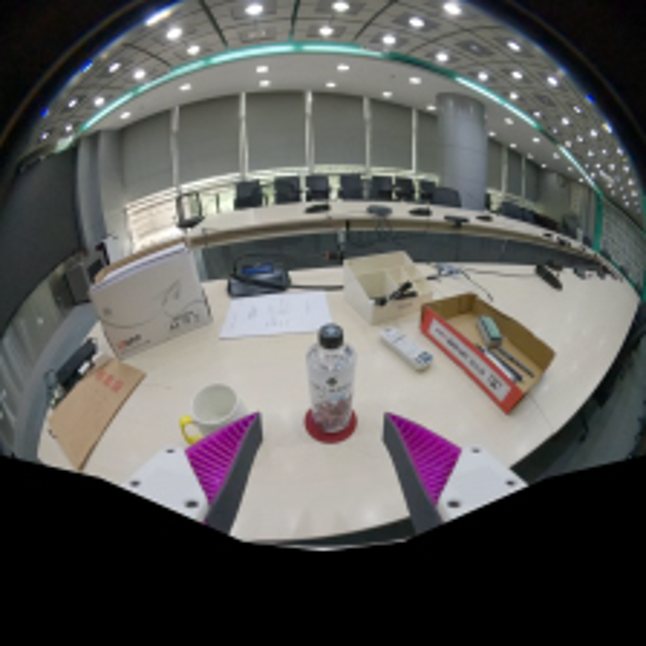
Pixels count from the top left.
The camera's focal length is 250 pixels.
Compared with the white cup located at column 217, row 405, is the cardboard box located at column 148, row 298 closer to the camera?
Nope

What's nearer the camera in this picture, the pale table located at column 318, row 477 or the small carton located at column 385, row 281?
The pale table

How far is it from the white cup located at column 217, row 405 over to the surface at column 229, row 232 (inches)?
67.5 inches

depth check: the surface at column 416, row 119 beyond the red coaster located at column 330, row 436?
Yep

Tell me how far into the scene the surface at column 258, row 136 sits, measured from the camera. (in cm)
389.2 centimeters

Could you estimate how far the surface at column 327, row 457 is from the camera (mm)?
357 millimeters

